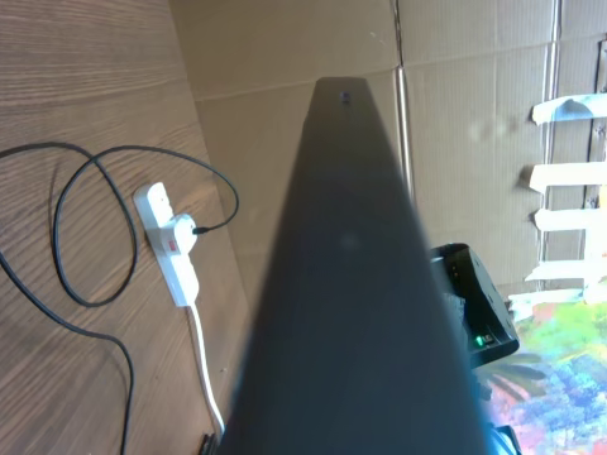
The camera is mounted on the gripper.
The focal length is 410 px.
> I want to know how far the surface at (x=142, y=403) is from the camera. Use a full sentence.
From the viewpoint of this photo, the surface at (x=142, y=403) is 0.545 meters away.
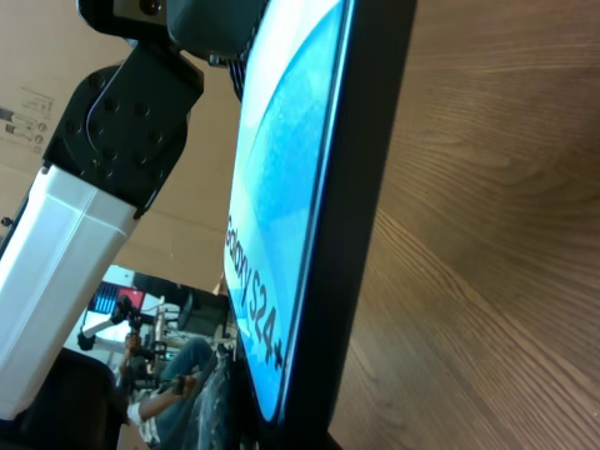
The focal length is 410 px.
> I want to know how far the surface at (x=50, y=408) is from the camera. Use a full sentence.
From the viewpoint of this photo, the surface at (x=50, y=408) is 0.276 meters away.
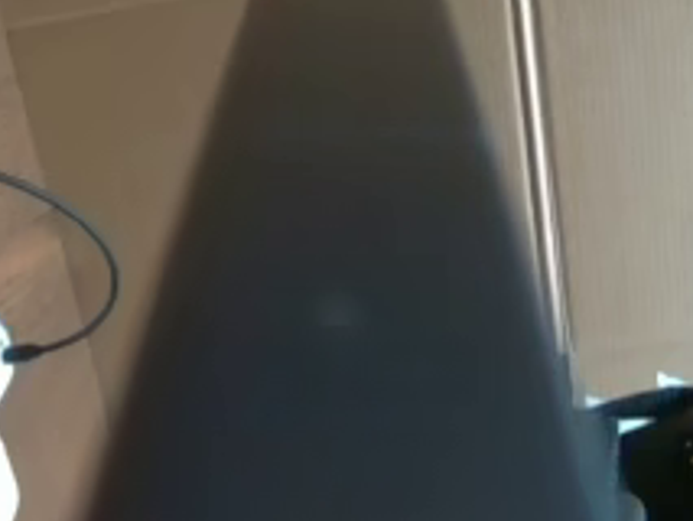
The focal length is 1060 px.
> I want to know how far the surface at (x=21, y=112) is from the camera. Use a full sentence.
From the viewpoint of this photo, the surface at (x=21, y=112) is 0.919 meters away.
